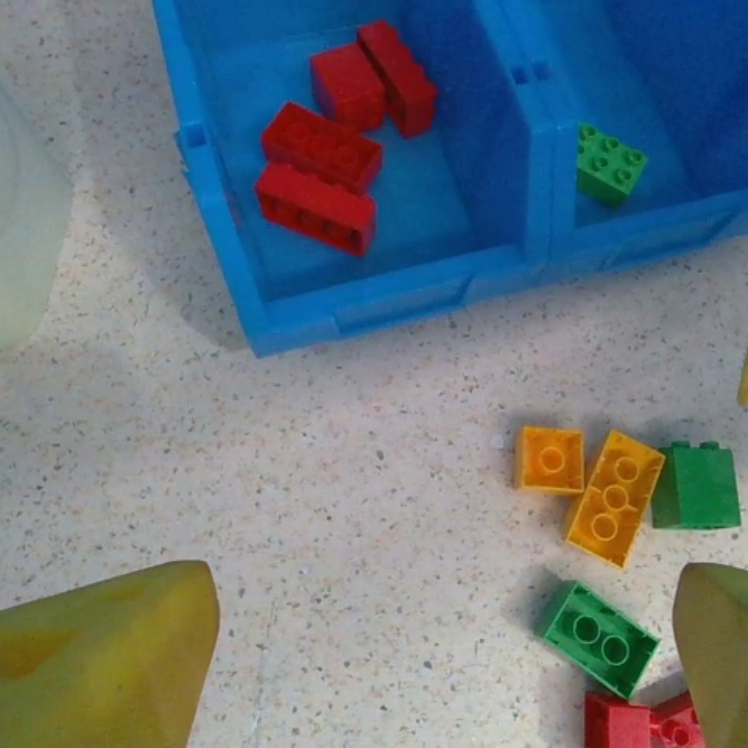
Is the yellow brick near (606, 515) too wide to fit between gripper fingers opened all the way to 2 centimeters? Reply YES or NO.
YES
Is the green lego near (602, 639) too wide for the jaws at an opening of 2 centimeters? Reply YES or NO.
YES
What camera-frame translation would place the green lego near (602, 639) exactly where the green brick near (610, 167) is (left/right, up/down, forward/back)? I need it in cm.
right 3 centimeters, then up 25 centimeters, then forward 8 centimeters
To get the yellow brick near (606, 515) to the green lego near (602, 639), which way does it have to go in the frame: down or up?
down
